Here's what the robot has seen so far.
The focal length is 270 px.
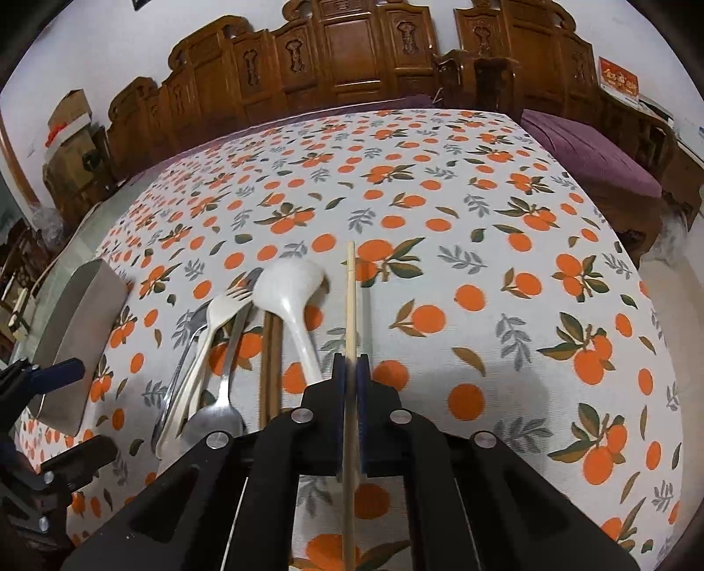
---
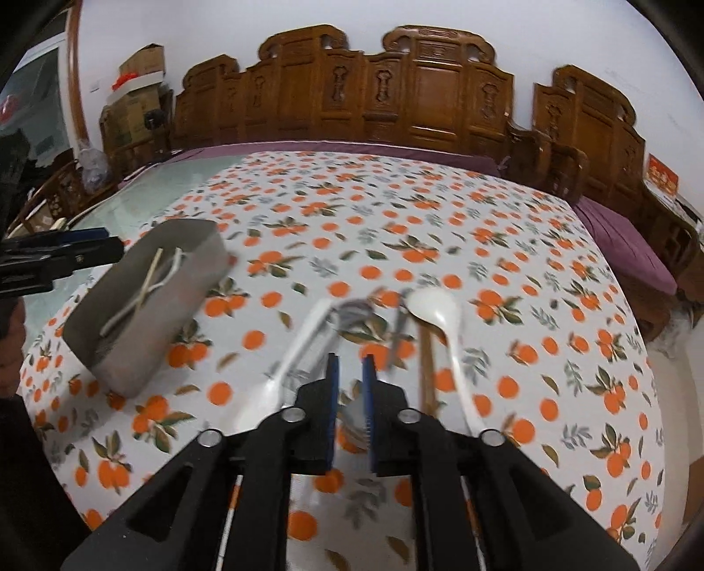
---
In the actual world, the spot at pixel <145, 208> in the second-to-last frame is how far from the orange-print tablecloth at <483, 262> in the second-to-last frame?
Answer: Around 58.3 centimetres.
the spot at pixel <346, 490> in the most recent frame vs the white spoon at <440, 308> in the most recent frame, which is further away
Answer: The white spoon at <440, 308> in the most recent frame.
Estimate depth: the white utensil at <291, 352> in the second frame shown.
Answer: Around 21.6 centimetres.
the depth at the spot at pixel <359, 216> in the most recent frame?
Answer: Around 36.8 centimetres.
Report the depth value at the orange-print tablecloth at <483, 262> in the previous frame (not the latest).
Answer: Around 18.3 centimetres.
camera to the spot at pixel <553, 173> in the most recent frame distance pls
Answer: Around 61.5 centimetres.
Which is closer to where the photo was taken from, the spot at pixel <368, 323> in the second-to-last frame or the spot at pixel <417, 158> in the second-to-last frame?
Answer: The spot at pixel <368, 323> in the second-to-last frame.
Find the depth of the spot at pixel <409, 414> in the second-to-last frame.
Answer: Around 7.9 centimetres.
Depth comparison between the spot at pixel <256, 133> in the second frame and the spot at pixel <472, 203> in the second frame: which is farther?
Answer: The spot at pixel <256, 133> in the second frame.
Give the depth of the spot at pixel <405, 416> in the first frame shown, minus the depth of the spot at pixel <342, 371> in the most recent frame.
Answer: -12.6 centimetres.
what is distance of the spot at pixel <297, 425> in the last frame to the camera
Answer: Around 7.2 centimetres.
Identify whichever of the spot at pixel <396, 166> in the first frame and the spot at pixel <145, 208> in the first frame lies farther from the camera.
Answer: The spot at pixel <145, 208> in the first frame.
